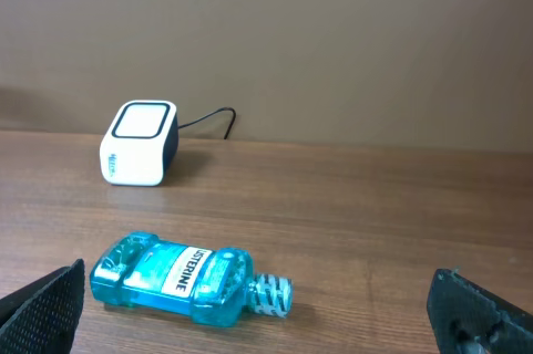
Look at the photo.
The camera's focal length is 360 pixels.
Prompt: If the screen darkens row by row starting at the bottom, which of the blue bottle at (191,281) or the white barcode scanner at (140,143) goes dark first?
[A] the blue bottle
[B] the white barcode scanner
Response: [A]

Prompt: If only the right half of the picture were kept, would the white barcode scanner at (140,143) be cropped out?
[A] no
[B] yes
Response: [B]

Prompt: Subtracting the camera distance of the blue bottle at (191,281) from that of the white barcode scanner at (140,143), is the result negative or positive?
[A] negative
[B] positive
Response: [B]

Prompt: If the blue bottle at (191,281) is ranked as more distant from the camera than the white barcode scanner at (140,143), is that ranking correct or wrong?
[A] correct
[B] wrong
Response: [B]

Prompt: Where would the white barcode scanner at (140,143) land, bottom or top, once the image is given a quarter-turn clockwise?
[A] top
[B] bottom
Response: [A]

